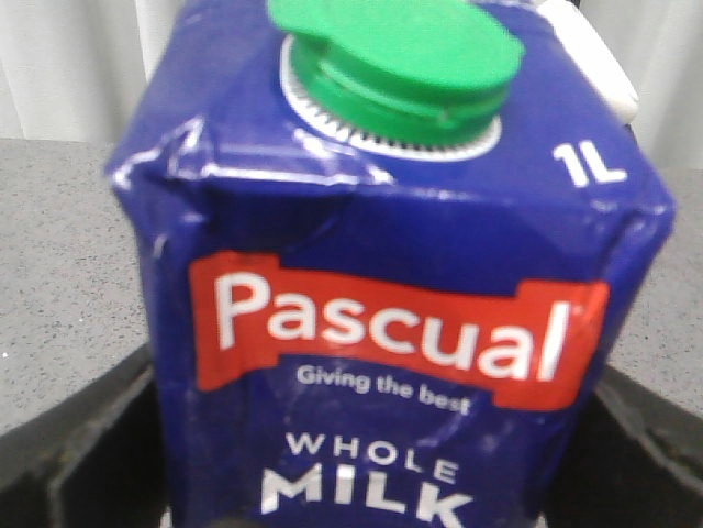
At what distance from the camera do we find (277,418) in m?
0.074

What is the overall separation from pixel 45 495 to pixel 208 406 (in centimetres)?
2.1

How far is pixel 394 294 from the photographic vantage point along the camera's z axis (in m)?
0.063

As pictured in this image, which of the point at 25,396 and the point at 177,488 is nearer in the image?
the point at 177,488

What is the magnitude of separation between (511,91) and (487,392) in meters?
0.039

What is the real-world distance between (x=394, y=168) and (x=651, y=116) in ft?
1.895

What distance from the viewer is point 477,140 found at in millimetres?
63

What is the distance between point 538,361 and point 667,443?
0.020 metres

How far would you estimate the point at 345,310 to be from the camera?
6.4 centimetres

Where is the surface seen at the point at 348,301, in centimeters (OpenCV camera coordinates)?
(0.0, 0.7, 6.4)

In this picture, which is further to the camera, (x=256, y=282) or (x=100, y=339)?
(x=100, y=339)

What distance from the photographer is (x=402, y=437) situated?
0.246 ft

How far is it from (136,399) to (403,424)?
3.9 centimetres

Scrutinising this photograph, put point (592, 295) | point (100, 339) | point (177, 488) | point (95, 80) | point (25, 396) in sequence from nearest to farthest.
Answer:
point (592, 295)
point (177, 488)
point (25, 396)
point (100, 339)
point (95, 80)

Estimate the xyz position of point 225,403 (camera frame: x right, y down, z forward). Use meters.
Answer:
(-0.017, 0.022, 0.072)

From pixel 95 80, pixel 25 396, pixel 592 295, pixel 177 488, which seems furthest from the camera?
pixel 95 80

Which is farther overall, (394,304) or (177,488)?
(177,488)

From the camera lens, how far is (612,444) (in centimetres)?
7.6

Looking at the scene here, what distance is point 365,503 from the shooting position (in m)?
0.083

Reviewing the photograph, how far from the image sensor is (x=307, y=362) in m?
0.068

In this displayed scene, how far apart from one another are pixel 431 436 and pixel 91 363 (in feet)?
0.858

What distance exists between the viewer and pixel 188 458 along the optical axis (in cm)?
7.9

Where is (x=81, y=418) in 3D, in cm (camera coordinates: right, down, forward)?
(-3.6, 2.4, 7.3)
